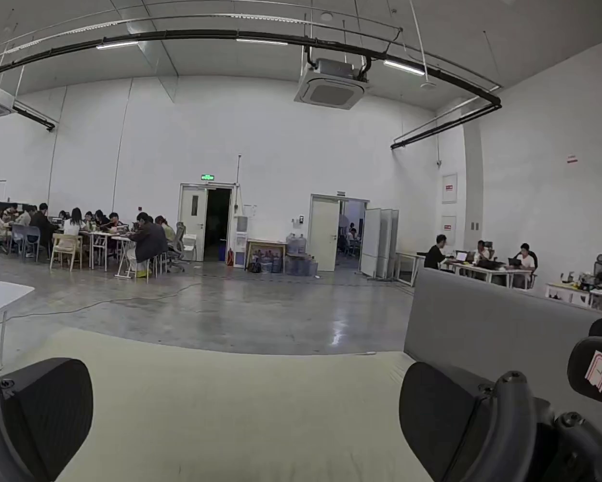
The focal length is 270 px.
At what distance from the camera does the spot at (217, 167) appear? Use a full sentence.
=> The camera sees the spot at (217, 167) at a depth of 22.7 feet.
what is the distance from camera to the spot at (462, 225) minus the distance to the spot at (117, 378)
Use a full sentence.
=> Taking the spot at (117, 378) as the reference, the spot at (462, 225) is farther away by 21.1 feet.
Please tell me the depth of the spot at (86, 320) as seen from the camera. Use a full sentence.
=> The spot at (86, 320) is at a depth of 7.1 feet.
